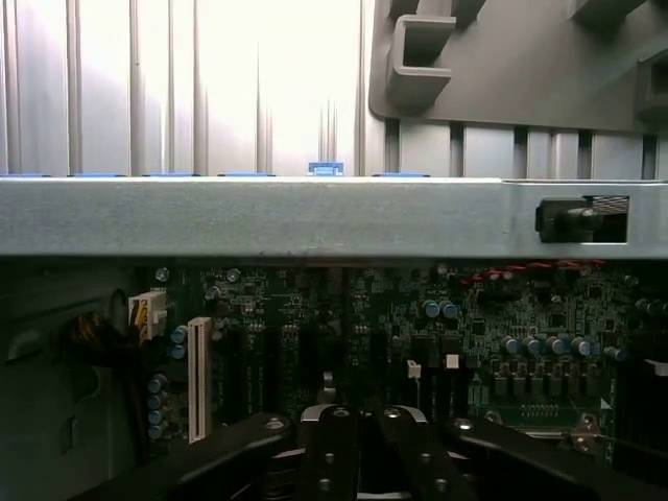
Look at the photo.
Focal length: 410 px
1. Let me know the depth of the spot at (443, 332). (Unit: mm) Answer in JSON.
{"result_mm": 237}
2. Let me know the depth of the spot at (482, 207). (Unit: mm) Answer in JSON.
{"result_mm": 85}
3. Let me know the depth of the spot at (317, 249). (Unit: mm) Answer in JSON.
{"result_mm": 87}
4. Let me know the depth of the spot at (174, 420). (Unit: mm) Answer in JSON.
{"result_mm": 242}
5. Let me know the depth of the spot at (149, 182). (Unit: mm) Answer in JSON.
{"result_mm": 85}
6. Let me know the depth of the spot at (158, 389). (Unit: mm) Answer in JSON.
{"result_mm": 236}
